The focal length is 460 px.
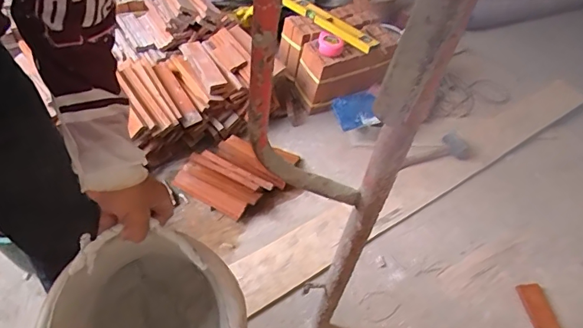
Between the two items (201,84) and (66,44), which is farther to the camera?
(201,84)

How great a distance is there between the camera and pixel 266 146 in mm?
617

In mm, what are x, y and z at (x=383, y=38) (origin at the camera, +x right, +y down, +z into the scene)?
(317, -434, 1608)

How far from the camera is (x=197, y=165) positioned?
1.378 meters

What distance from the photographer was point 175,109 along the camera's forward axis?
1.369 meters

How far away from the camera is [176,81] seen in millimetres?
1418

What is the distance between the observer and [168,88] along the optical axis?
1397 mm

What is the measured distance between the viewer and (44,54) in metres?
0.473

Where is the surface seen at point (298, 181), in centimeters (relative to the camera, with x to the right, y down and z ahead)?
(1.0, 2.5, 65.7)

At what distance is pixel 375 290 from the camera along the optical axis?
4.111 ft

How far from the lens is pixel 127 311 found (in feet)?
2.207

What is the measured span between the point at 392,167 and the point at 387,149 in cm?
3.9

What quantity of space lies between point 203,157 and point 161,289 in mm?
718

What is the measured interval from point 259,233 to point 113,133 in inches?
33.22

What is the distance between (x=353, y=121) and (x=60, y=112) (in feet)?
3.818

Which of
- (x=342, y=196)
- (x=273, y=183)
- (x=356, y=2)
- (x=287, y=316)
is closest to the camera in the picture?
(x=342, y=196)

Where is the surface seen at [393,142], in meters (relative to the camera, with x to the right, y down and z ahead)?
(0.126, -0.026, 0.571)

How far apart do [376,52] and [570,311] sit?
952mm

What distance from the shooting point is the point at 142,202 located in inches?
20.37

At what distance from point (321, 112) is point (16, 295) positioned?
103.4 cm

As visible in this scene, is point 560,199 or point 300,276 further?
point 560,199

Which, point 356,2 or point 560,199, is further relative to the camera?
point 356,2

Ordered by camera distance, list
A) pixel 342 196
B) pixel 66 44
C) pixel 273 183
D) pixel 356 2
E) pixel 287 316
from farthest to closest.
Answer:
pixel 356 2 → pixel 273 183 → pixel 287 316 → pixel 342 196 → pixel 66 44
